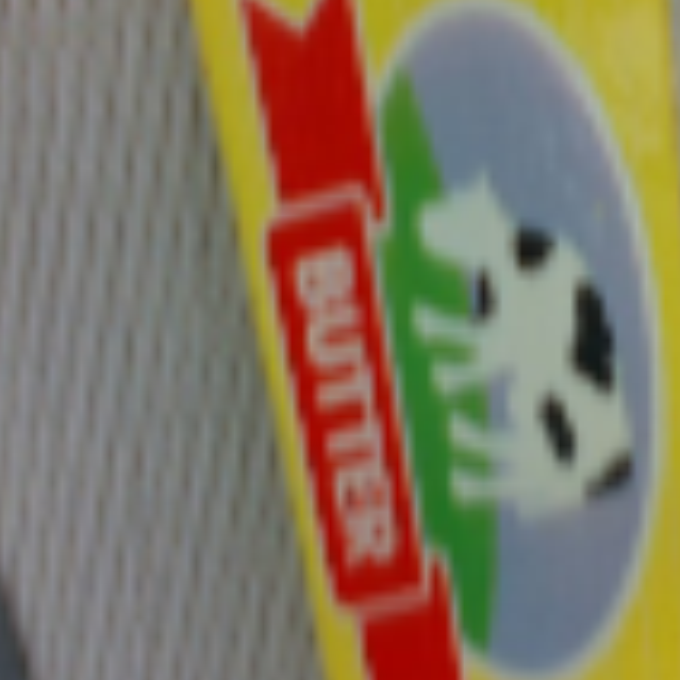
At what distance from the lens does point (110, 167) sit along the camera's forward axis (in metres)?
0.132

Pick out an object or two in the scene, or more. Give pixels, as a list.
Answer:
- yellow butter block (474, 282)

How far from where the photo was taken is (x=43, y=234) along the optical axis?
0.442 ft

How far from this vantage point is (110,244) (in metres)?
0.135

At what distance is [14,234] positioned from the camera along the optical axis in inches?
5.31

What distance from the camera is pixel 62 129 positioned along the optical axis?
131mm
